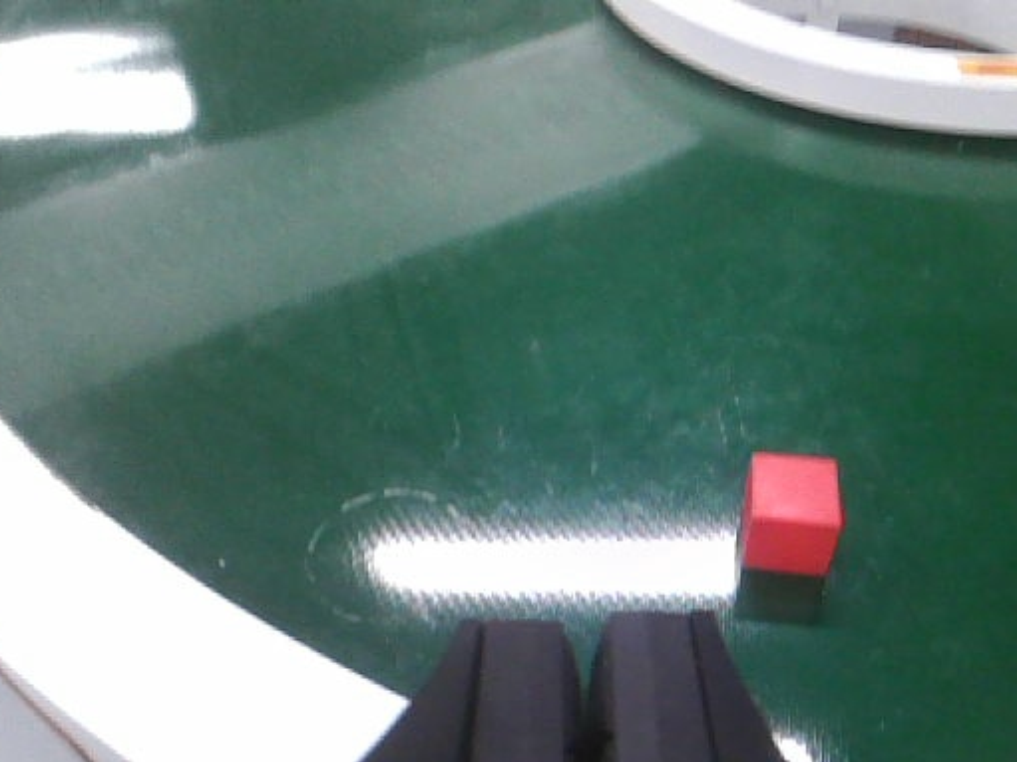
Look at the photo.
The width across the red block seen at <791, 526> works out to 1.4 in.
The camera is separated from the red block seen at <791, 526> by 15.0 in.
